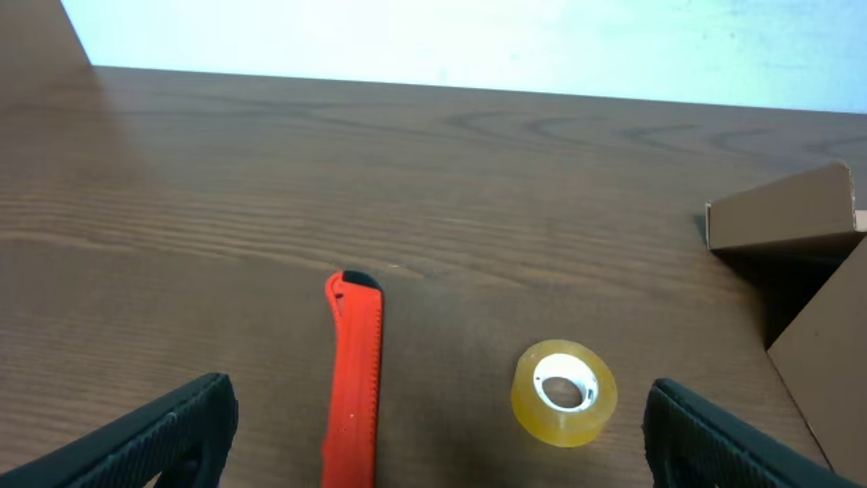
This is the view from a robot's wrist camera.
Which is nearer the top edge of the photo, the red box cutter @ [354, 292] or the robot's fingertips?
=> the red box cutter @ [354, 292]
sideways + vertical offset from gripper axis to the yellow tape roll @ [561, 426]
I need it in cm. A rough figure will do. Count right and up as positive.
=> [+6, -11]
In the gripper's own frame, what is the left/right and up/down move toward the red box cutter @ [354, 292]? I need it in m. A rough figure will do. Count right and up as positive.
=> [-0.05, -0.08]
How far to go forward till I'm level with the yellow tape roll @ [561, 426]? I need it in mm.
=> 89
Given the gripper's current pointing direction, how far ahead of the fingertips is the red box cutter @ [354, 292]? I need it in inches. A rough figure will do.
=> 7
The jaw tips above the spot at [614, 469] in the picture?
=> yes
